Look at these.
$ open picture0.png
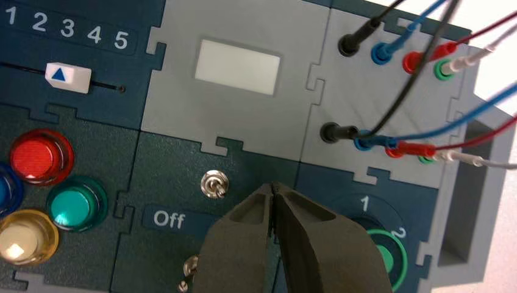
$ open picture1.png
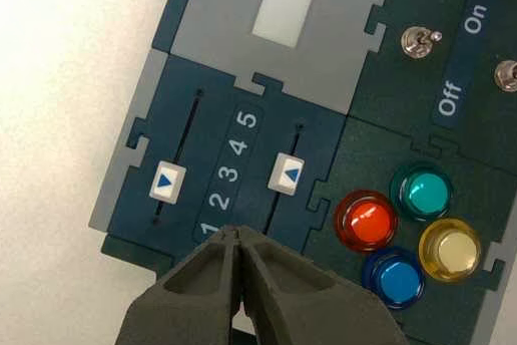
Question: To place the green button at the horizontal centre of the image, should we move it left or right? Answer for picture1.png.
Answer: left

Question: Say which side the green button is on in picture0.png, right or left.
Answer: left

